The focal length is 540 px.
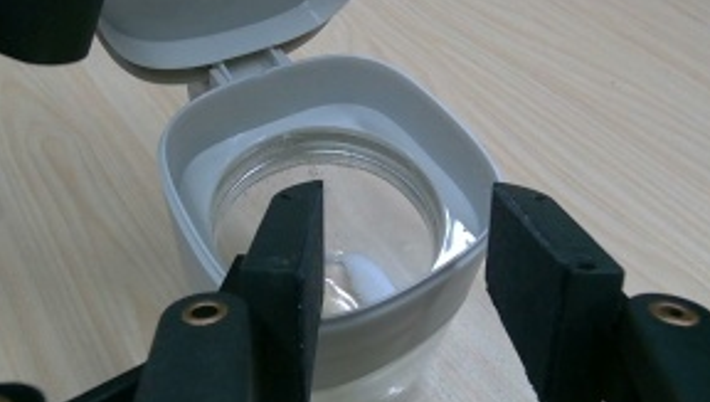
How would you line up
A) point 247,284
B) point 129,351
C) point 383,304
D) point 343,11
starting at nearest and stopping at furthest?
point 247,284, point 383,304, point 129,351, point 343,11

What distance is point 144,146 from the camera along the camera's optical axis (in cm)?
26.3

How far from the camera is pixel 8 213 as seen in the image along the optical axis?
23.2 centimetres

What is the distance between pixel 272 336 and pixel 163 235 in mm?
172

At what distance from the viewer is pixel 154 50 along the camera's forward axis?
14.0 centimetres

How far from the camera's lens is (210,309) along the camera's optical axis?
2.86 inches

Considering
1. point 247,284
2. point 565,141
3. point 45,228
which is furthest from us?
point 565,141

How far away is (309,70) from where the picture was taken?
15.3cm

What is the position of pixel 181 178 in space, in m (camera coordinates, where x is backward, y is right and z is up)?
(-0.136, -0.044, 0.006)

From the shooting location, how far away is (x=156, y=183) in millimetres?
250

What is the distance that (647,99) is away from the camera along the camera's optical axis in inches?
12.64

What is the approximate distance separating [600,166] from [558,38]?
115 millimetres

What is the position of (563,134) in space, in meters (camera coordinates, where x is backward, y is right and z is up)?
(-0.294, 0.116, 0.037)

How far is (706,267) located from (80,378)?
0.888 feet

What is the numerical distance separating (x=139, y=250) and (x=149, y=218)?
16 mm

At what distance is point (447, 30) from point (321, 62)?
216mm

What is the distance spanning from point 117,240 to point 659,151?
0.281 metres

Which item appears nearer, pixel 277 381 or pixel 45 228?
pixel 277 381

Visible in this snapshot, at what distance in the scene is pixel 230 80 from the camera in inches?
5.76

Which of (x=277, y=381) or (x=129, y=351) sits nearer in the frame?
(x=277, y=381)

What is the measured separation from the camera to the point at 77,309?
208 mm

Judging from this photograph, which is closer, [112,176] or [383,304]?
[383,304]

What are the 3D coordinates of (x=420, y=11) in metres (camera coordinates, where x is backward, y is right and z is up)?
(-0.356, 0.044, 0.127)
